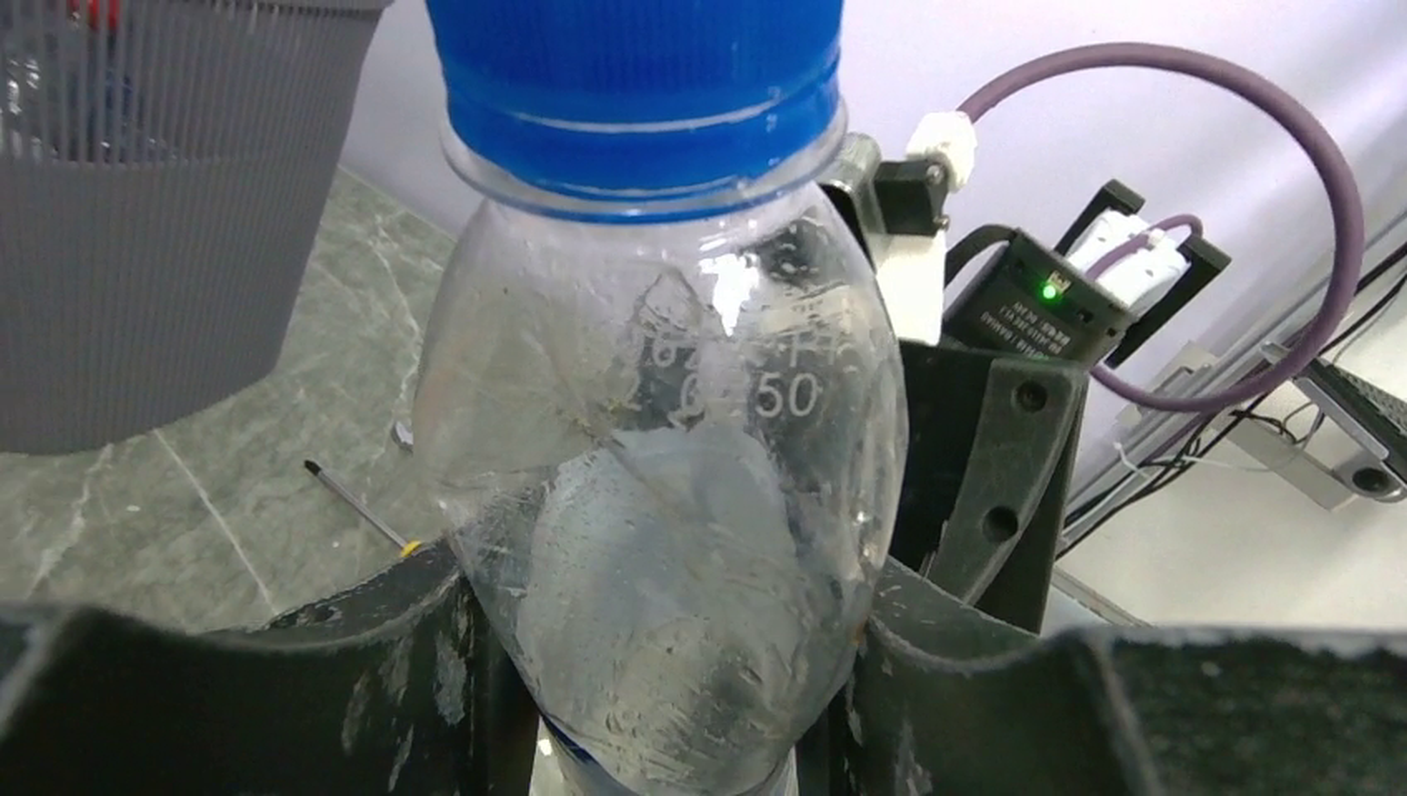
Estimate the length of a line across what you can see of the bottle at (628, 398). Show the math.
Real size ≈ 5.9 cm
Endpoints: (417, 398), (903, 398)
Size in the image = 903 − 417 = 486 px
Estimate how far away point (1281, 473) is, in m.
0.708
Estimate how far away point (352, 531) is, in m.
0.463
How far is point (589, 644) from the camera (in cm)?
8.2
